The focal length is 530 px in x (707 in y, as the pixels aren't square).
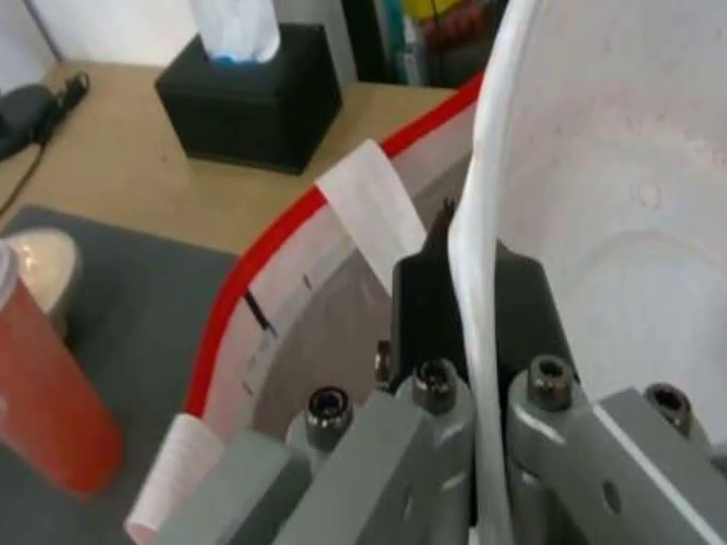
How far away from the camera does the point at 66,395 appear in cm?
46.2

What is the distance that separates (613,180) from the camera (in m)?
0.185

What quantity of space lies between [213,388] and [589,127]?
0.145m

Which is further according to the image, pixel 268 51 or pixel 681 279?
pixel 268 51

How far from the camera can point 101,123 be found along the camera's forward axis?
906mm

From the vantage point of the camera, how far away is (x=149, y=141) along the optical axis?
0.832 metres

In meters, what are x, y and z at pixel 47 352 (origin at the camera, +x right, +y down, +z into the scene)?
(-0.248, 0.047, 0.441)

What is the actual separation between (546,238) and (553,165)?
2.0cm

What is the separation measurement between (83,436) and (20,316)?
0.109m

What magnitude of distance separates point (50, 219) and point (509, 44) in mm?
820

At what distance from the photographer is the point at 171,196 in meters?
0.743

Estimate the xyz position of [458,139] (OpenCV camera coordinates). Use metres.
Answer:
(0.036, -0.037, 0.193)

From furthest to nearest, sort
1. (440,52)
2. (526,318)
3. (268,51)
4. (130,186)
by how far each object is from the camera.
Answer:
(440,52), (130,186), (268,51), (526,318)

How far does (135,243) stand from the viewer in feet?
2.303

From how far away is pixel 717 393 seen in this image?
17.4cm

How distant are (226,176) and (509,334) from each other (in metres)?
0.666

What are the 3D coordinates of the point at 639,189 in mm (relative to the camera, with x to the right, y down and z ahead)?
(103, -23, 186)

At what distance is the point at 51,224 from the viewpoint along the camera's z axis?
775 millimetres

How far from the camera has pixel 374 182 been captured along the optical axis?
0.185 m

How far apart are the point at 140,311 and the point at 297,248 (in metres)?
0.498

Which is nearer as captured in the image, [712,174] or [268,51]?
[712,174]

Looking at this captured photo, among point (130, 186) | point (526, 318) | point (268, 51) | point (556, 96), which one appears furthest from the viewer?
point (130, 186)
